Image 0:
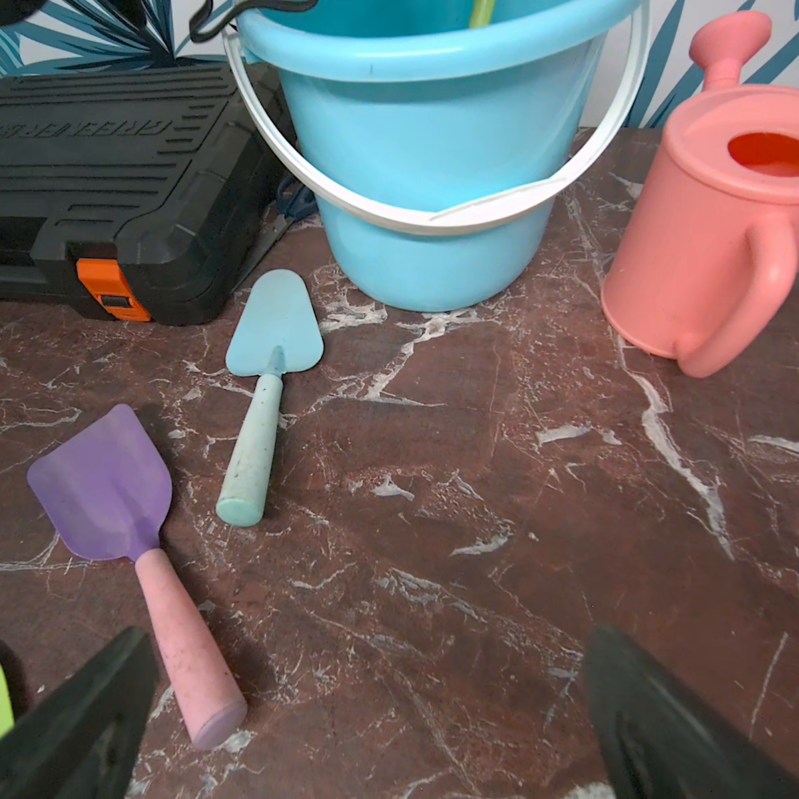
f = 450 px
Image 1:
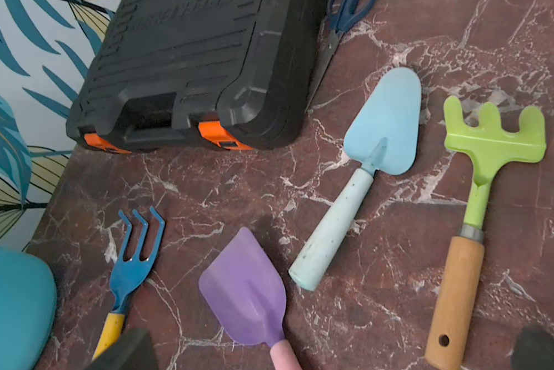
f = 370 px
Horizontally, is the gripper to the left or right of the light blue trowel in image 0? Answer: right
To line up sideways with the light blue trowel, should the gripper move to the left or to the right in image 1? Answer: right
